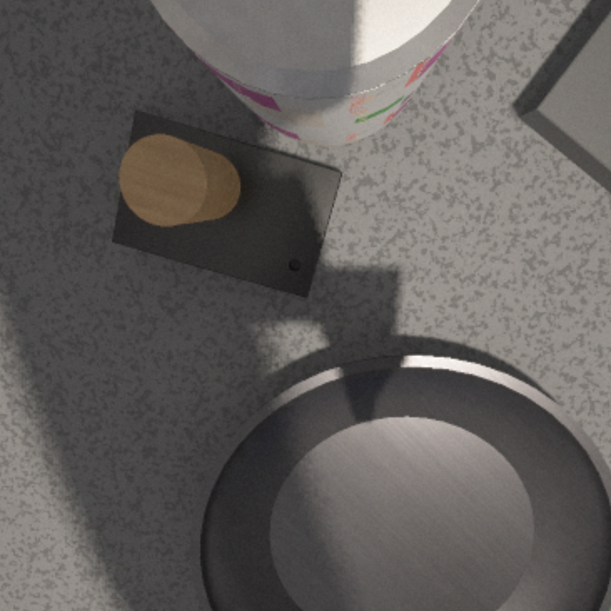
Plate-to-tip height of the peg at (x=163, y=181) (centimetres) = 5
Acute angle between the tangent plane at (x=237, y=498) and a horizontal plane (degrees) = 23
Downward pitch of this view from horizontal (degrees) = 79
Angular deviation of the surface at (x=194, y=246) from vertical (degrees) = 90
